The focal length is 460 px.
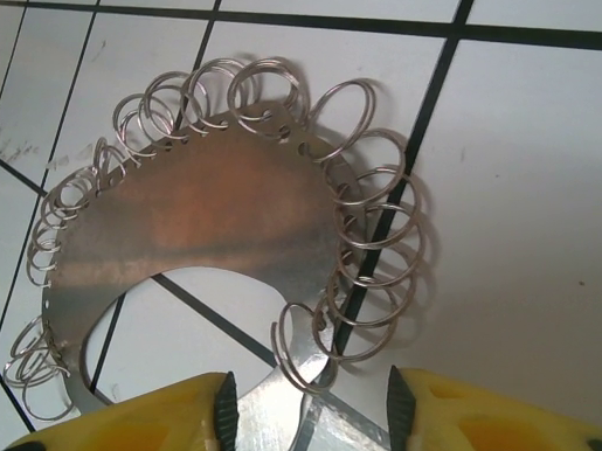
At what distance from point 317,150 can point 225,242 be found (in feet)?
0.145

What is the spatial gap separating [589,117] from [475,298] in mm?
45

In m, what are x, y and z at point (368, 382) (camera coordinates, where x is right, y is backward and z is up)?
(0.017, -0.115, -0.039)

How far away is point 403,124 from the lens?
12.0cm

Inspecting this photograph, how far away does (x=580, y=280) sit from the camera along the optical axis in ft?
0.299

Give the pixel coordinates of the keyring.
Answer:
[210,214]

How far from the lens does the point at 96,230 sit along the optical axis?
20.0cm

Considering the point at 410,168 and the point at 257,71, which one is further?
the point at 257,71

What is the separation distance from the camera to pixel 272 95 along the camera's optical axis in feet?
0.493

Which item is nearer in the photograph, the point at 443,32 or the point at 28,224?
the point at 443,32

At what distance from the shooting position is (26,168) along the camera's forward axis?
0.857ft

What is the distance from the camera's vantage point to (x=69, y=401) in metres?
0.197

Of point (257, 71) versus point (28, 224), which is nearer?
point (257, 71)

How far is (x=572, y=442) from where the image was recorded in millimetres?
62

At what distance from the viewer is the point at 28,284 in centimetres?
23.8

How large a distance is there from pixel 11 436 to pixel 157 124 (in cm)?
17.3

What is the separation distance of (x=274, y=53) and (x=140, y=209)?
0.260 feet

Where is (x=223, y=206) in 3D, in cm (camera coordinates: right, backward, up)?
(-2.6, -15.4, 0.6)
